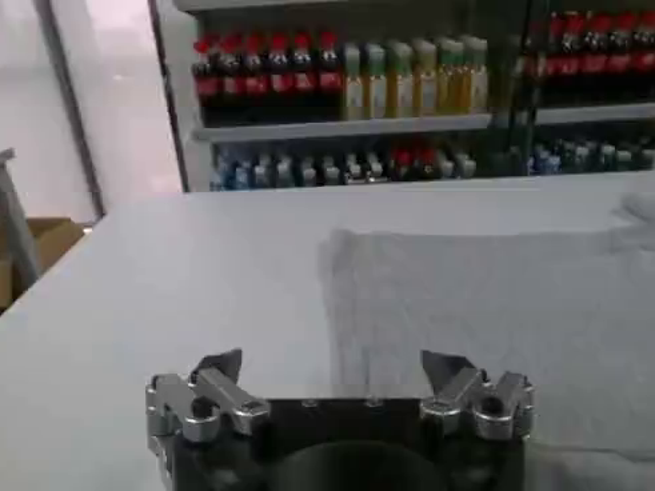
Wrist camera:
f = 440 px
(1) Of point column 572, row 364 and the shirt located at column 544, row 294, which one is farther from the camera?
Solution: The shirt located at column 544, row 294 is further away.
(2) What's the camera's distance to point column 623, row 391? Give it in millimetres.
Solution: Depth: 281 mm.
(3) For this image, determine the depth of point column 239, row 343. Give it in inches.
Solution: About 13 in from the camera.
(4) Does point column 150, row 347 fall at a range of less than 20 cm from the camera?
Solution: no
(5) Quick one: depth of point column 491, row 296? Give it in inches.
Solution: That's 15 in.
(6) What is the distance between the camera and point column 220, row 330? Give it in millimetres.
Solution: Roughly 346 mm.
